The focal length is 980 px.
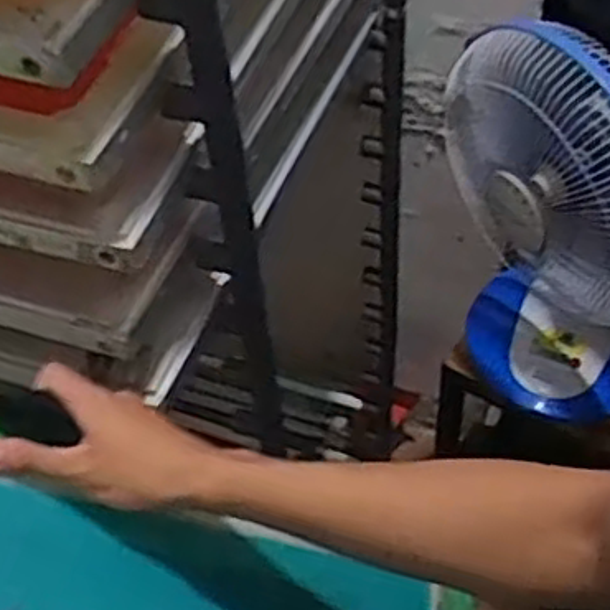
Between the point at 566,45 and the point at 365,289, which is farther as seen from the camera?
the point at 365,289

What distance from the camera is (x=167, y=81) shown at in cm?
71.4

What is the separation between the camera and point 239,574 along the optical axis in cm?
64.1

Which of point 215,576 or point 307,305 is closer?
point 215,576

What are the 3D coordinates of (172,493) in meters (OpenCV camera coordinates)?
(-0.079, 0.113, 0.579)

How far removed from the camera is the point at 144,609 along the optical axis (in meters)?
0.589

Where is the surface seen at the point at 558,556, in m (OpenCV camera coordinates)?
(0.134, 0.133, 0.502)

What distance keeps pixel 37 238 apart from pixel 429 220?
907 millimetres

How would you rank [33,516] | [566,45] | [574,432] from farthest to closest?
[574,432]
[566,45]
[33,516]

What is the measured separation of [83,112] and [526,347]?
2.612 ft

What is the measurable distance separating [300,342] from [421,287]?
220 mm

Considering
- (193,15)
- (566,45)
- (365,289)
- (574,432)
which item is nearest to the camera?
(193,15)

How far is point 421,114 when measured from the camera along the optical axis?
140.5 cm

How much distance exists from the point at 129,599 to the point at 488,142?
2.054ft

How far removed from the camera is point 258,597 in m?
0.640

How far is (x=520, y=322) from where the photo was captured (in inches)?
51.35

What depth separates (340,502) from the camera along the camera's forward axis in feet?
1.824

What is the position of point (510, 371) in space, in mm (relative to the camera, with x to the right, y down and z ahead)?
(274, 89, 1289)

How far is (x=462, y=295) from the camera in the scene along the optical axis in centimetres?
159.1

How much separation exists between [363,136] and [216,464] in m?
0.810

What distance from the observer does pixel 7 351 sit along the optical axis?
825 millimetres

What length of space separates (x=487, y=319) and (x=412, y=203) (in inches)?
10.33

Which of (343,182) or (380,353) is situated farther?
(380,353)
